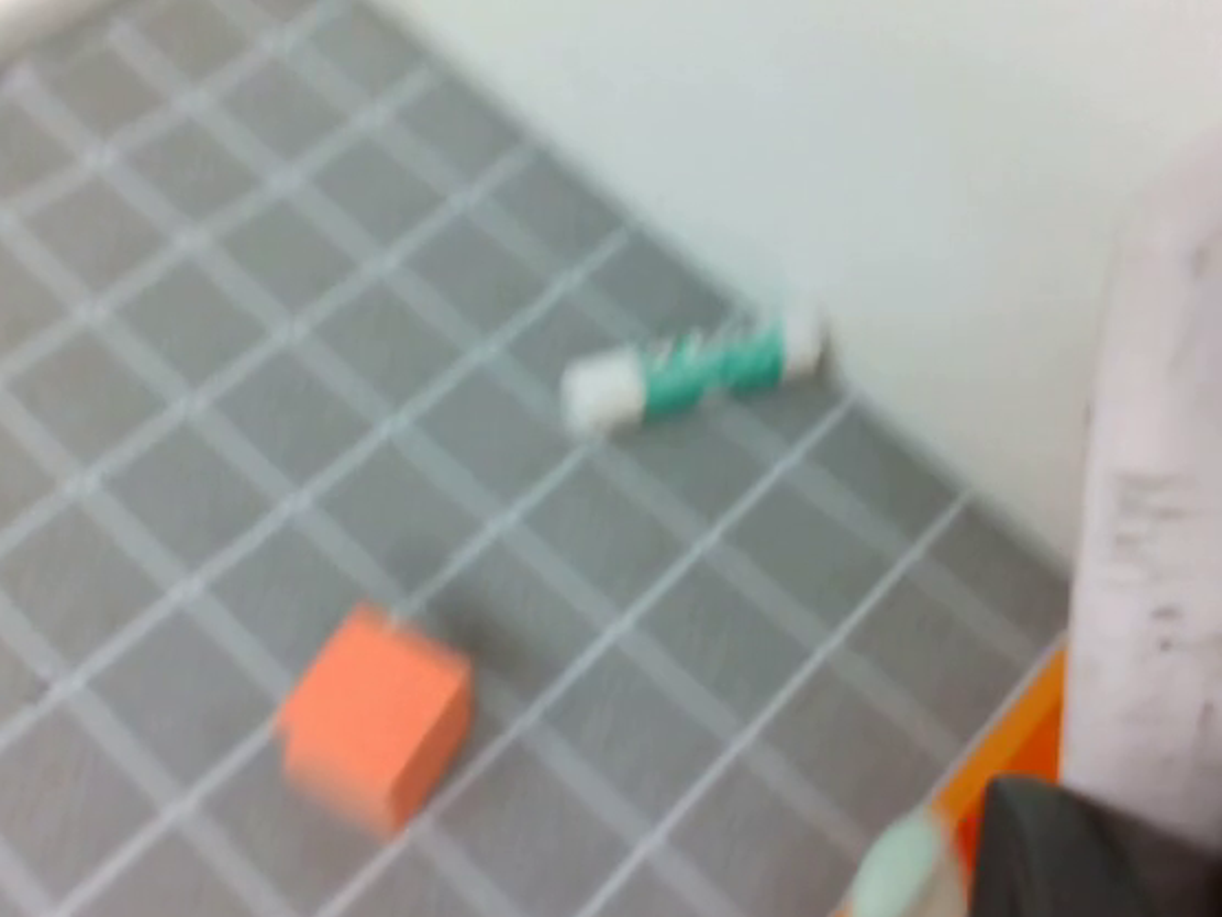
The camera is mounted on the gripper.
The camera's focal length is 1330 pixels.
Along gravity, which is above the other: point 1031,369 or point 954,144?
point 954,144
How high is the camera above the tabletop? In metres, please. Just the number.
0.356
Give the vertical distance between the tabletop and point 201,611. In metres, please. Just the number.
0.000
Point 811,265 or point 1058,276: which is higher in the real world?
point 1058,276
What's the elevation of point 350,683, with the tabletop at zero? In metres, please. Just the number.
0.037
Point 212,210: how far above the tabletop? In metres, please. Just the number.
0.000
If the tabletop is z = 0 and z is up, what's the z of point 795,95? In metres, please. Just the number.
0.092
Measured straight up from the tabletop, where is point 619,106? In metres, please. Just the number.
0.047
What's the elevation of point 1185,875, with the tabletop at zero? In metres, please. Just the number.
0.250
